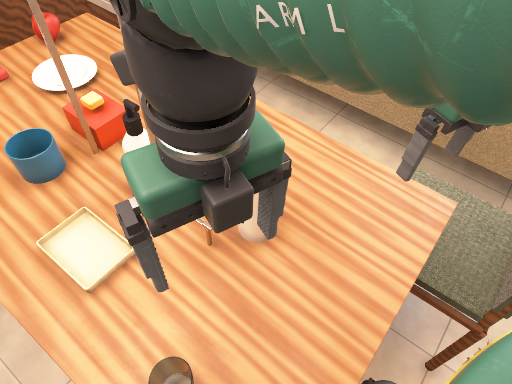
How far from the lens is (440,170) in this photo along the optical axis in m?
2.045

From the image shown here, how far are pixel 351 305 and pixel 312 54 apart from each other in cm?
77.2

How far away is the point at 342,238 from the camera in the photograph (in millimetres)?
889

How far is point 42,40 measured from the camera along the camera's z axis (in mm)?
1350

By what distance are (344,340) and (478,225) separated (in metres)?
0.805

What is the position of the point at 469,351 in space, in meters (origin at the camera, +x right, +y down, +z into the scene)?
(0.819, 0.612, 1.459)

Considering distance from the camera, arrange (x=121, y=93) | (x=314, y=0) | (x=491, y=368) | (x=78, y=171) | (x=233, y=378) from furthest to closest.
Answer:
(x=121, y=93) → (x=78, y=171) → (x=233, y=378) → (x=491, y=368) → (x=314, y=0)

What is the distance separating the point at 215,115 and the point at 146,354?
2.104ft

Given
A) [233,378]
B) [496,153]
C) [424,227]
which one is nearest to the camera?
[233,378]

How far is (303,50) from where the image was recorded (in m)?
0.097

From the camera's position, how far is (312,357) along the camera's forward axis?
721mm

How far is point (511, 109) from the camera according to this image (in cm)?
6.7

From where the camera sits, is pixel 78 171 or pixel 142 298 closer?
pixel 142 298

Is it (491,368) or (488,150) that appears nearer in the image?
(491,368)

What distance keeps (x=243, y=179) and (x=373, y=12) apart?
19.8cm

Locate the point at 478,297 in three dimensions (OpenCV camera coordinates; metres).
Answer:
(0.654, 0.310, 1.117)

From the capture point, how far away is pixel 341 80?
94 millimetres

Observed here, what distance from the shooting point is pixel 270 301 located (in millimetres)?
788

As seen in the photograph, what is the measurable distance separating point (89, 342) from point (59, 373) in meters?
0.833

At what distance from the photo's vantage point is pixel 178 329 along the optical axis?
2.448 feet

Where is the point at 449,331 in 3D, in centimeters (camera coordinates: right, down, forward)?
(76.6, 55.2, 150.4)

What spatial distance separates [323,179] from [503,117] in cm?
93.7

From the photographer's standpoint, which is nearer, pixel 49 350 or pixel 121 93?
pixel 49 350
